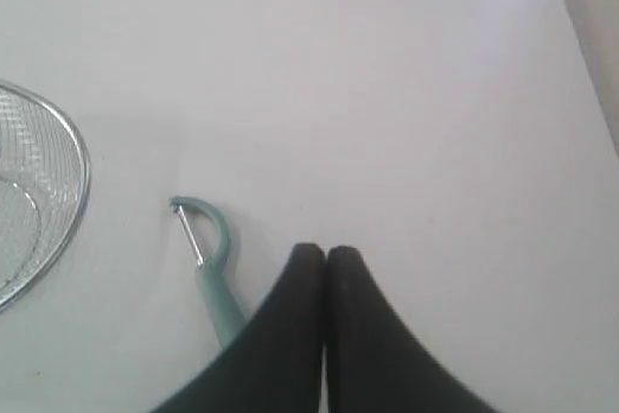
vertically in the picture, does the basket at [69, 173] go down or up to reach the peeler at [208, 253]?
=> Down.
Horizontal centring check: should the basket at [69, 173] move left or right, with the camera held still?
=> Right.
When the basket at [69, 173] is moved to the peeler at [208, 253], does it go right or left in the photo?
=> Right.
